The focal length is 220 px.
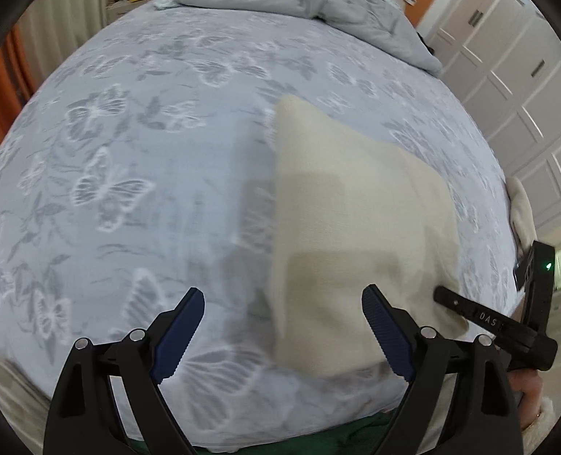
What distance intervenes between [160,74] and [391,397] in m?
0.609

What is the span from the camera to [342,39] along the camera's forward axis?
0.598 m

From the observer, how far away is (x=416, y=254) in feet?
0.658

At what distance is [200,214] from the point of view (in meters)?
0.219

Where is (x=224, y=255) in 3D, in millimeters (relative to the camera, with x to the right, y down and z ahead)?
(-54, 26, 210)

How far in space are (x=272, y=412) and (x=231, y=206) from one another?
21.6cm

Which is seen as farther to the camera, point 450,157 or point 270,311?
point 450,157

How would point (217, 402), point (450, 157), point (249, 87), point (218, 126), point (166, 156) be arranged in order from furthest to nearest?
point (450, 157) > point (249, 87) > point (218, 126) > point (166, 156) > point (217, 402)

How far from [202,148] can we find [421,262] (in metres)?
0.284

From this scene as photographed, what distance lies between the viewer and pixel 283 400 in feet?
0.551

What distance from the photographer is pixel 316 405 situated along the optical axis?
171mm

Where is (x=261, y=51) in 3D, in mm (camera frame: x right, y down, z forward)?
(-43, -400, 394)

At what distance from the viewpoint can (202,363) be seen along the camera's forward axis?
0.542 feet

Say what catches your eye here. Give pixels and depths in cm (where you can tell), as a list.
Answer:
- grey blanket (318, 11)
- cream knitted garment (355, 222): 17.4 cm
- pale blue butterfly-print cover (118, 171): 21.0 cm

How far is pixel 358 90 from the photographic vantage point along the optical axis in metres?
0.410

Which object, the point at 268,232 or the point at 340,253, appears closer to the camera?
the point at 340,253

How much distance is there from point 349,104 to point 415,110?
26.5cm

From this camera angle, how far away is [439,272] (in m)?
0.216
